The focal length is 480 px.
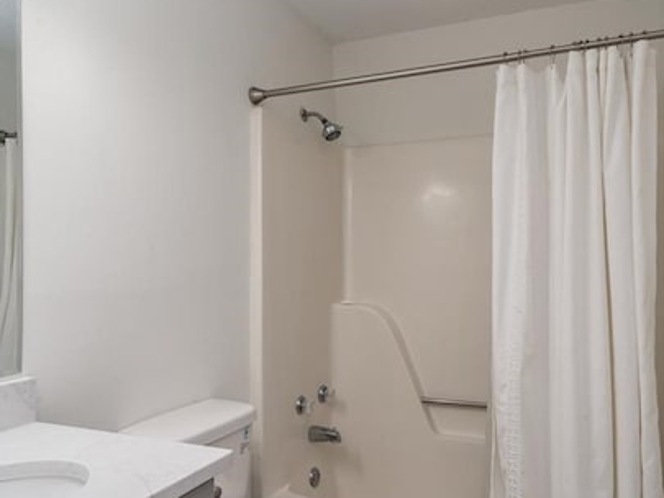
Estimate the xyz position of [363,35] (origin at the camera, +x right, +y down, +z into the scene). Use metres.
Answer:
(0.17, -1.08, 2.52)

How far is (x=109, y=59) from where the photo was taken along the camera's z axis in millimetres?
1399

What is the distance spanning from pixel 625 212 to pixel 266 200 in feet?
4.21

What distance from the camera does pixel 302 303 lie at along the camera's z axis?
219 centimetres

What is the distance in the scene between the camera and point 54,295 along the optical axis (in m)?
1.22

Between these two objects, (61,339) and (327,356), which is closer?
(61,339)

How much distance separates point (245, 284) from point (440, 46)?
59.6 inches

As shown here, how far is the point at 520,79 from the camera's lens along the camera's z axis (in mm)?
1517

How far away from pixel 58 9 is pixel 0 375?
0.88m

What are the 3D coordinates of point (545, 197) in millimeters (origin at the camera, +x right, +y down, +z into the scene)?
(693, -165, 1497)

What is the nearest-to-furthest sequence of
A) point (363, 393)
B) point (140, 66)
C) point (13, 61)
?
point (13, 61) < point (140, 66) < point (363, 393)

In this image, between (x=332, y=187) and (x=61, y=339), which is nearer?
(x=61, y=339)

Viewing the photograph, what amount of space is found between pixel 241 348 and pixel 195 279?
357 millimetres

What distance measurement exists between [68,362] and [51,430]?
0.21 m

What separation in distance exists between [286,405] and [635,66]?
5.74 ft

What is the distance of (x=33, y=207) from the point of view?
3.93 ft

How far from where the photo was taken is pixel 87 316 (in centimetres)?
129

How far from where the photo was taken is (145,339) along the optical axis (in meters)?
1.45

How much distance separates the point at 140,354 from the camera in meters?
1.43

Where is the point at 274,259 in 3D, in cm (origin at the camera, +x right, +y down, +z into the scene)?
(-23, 5, 201)

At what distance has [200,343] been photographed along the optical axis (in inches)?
65.3

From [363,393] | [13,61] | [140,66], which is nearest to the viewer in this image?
[13,61]

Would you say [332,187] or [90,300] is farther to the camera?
[332,187]
